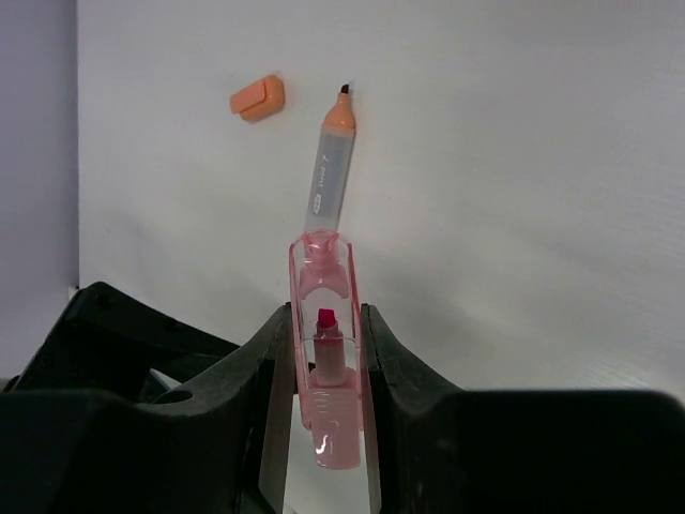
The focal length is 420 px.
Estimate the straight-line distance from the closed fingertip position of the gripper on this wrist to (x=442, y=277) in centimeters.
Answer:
11.2

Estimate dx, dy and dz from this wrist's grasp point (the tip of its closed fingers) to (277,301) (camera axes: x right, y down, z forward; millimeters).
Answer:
(-48, 14, 190)

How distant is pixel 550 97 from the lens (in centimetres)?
19.5

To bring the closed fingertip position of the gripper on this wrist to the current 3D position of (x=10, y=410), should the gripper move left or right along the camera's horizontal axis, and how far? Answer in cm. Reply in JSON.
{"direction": "left", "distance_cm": 2.2}

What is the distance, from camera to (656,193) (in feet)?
0.570

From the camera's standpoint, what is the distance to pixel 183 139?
400mm

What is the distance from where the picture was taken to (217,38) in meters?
0.347

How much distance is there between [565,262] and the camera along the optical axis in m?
0.200

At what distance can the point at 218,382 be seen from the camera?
0.082 meters

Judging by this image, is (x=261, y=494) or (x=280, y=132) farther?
(x=280, y=132)

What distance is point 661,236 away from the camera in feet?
0.572

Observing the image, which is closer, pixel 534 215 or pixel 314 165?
pixel 534 215

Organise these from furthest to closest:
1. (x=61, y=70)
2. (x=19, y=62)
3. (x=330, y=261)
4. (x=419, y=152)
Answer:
(x=61, y=70), (x=19, y=62), (x=419, y=152), (x=330, y=261)

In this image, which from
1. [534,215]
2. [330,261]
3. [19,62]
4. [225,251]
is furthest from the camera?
[19,62]

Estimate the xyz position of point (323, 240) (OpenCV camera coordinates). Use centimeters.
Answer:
(-0.7, -0.6, 13.8)

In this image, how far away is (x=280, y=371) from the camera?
0.331 ft

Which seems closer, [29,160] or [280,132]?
[280,132]

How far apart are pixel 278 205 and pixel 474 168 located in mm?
156

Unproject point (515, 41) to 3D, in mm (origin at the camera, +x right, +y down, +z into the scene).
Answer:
(82, -105, 202)

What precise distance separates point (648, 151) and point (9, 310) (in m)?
0.749

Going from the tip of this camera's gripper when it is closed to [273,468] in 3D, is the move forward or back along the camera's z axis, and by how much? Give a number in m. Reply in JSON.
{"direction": "back", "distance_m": 0.057}

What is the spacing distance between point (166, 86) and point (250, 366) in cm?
40.1

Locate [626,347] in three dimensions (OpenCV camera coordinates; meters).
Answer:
(0.126, 0.039, 0.187)

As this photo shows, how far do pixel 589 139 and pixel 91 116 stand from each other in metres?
0.563

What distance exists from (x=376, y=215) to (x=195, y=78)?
0.230 metres

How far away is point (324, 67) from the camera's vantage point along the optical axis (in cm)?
27.9

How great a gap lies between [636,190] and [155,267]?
0.443 m
